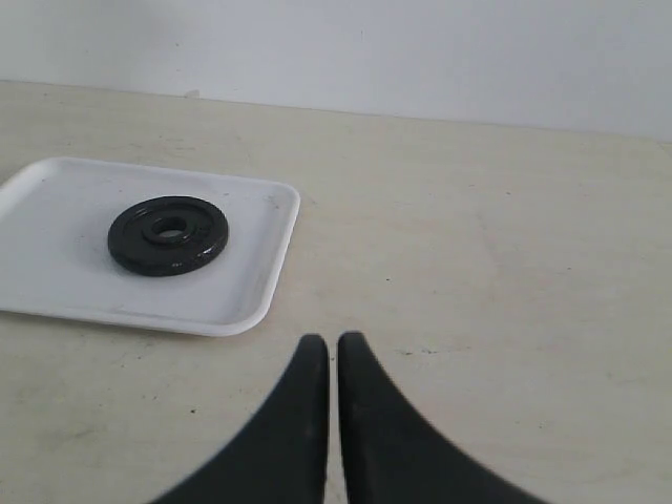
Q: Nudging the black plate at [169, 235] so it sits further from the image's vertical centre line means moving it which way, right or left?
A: Left.
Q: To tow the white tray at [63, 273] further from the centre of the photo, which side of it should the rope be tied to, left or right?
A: Left.
